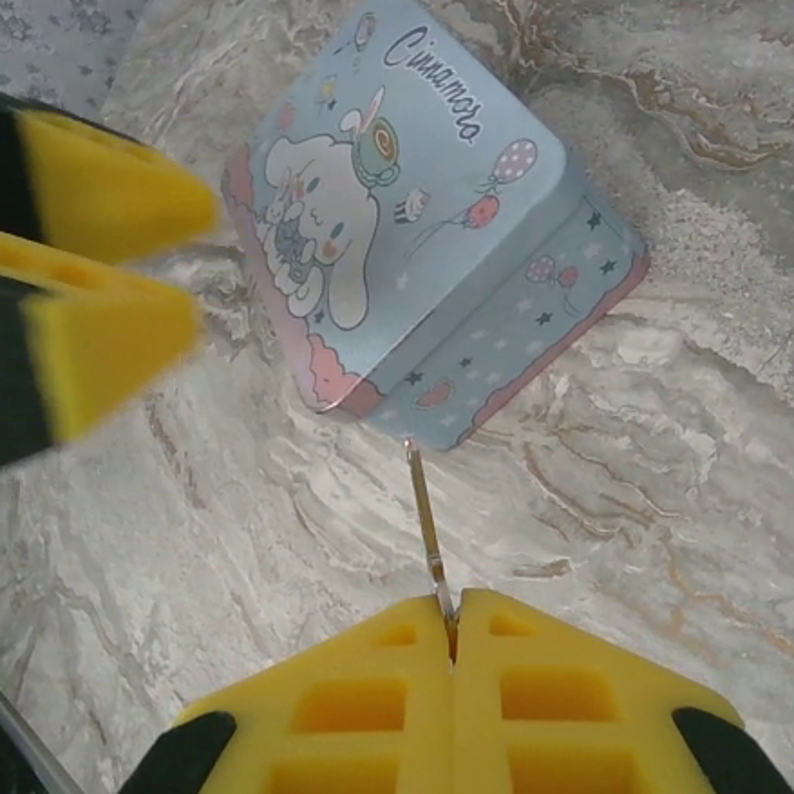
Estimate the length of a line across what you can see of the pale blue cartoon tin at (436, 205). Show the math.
True size ≈ 12.6 cm
Edge pixels: (287, 355), (528, 114)
Size in the image = sqrt((528 - 287)^2 + (355 - 114)^2) = 341 px
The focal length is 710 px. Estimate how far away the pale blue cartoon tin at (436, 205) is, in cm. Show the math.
Distance from the camera = focal length * true size / size in the image = 710 * 12.6 / 341 = 26.2 cm
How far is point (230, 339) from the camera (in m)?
0.440
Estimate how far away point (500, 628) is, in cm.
8.2
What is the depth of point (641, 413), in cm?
25.8
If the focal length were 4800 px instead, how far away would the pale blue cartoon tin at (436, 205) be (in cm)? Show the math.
Distance from the camera = focal length * true size / size in the image = 4800 * 12.6 / 341 = 177.4 cm
